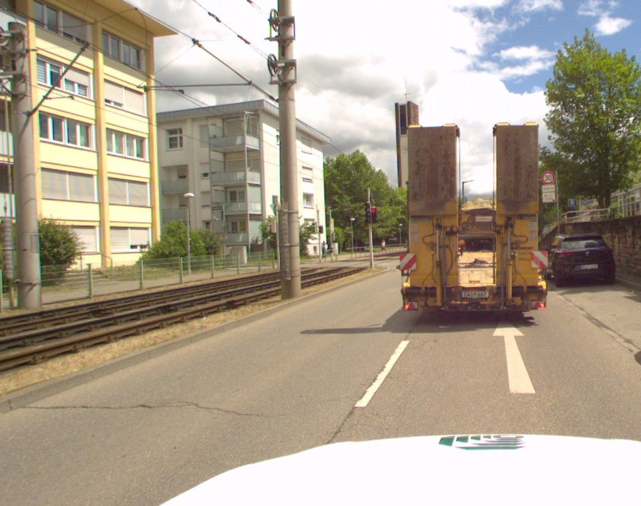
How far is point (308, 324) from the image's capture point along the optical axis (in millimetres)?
10039

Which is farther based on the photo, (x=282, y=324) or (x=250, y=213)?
(x=250, y=213)

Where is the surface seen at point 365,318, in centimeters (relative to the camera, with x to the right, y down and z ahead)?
(94, 125, 1026)

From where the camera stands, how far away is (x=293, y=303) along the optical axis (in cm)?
1294

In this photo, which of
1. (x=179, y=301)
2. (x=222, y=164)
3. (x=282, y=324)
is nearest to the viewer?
(x=282, y=324)

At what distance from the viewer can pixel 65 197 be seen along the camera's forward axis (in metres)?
29.9

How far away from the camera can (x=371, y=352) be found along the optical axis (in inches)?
280

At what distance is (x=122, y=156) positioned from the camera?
109 ft

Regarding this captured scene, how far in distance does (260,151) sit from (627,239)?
126 ft

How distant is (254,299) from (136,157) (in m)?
21.7

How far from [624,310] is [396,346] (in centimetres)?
461

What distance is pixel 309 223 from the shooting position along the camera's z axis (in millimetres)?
48435

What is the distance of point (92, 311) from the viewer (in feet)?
49.9

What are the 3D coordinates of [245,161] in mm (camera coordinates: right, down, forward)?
(-5713, -7712, 47809)

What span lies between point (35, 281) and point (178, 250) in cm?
1333

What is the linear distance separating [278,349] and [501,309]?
3664 millimetres

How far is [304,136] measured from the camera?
55.1 metres

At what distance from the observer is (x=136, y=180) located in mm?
34063

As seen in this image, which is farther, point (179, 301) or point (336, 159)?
point (336, 159)

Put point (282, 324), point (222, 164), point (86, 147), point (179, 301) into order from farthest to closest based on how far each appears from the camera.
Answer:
1. point (222, 164)
2. point (86, 147)
3. point (179, 301)
4. point (282, 324)

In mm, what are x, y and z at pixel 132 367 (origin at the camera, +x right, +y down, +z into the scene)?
(-2135, 1368, 7376)

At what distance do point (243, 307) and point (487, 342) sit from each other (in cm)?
891
